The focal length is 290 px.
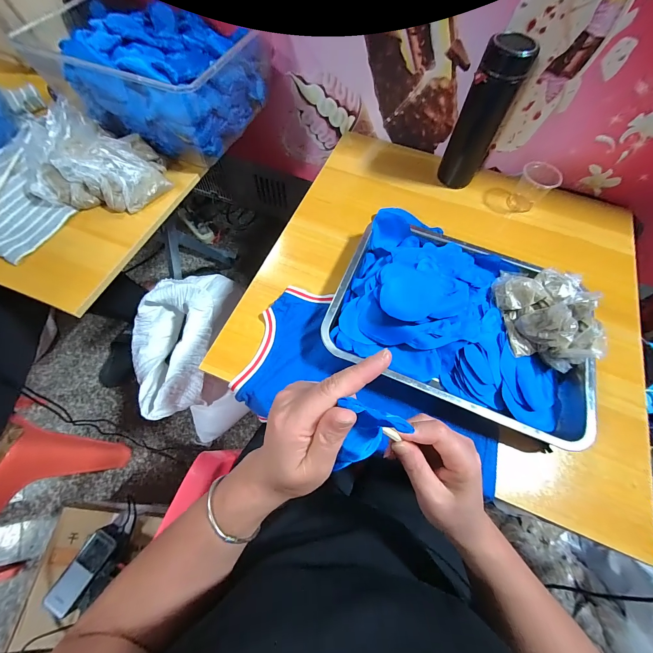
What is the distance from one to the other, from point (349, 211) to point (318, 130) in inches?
12.85

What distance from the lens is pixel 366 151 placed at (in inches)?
28.03

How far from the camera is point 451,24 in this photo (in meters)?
0.518

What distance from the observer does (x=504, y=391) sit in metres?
0.393

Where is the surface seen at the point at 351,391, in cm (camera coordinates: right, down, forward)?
(1.5, 3.8, 17.2)

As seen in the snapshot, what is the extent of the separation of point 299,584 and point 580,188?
88.4 centimetres

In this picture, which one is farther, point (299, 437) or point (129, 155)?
point (129, 155)

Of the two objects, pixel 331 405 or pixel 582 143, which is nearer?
pixel 331 405

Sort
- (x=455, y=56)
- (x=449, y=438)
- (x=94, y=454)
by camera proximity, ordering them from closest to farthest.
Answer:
(x=449, y=438), (x=455, y=56), (x=94, y=454)

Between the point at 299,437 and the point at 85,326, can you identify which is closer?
the point at 299,437

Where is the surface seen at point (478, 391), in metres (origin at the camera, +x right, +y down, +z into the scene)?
(0.207, 0.088, 0.396)

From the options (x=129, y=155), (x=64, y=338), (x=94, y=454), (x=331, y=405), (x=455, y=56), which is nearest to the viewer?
(x=331, y=405)

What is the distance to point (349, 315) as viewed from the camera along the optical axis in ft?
1.331

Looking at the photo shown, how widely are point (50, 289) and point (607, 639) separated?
1258 mm

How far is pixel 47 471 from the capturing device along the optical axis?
2.033 feet

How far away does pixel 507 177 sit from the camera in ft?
2.232

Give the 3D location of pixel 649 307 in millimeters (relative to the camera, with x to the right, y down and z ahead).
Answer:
(1218, -71, 1098)

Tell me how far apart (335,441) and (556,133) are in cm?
77.5

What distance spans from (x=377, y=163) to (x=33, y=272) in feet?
2.306

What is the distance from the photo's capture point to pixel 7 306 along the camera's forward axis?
1.637 feet

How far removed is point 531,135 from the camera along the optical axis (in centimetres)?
60.6

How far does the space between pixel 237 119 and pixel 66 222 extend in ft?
1.168

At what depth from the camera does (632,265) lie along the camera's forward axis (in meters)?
0.539
